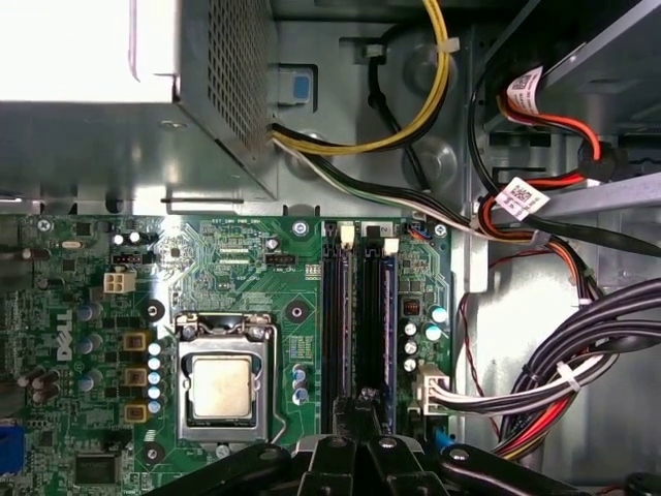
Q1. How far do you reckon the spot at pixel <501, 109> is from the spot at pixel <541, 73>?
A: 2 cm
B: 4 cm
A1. A

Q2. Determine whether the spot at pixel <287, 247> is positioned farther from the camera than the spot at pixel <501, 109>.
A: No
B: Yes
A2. B

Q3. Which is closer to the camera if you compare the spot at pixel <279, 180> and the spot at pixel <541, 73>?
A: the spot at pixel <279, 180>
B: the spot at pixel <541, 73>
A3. B

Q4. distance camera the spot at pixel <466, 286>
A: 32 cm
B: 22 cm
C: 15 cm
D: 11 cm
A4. B

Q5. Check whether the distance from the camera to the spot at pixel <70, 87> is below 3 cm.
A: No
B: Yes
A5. A

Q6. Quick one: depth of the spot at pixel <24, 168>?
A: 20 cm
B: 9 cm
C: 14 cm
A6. C

